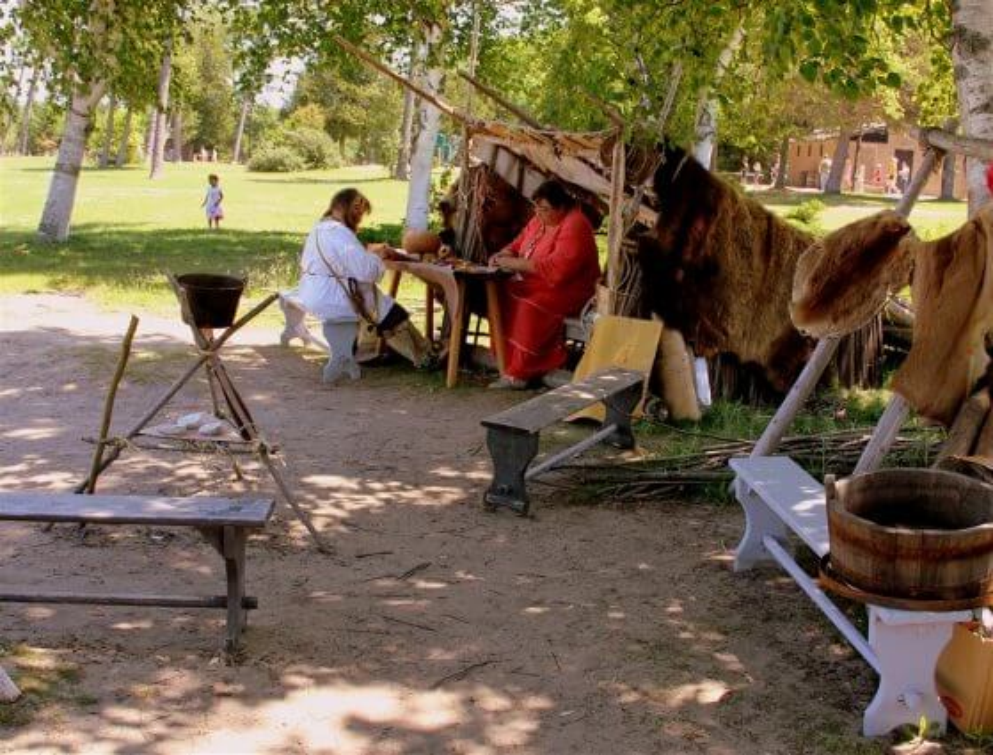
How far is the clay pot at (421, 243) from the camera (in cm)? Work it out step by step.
Edges: (401, 243), (440, 243)
Real size ≈ 33.2 cm
Size in the image = 440 - 401 = 39 px
Focal length ≈ 1200 px
Distance from the camera = focal length × real size / size in the image = 1200 × 33.2 / 39 = 1021.5 cm
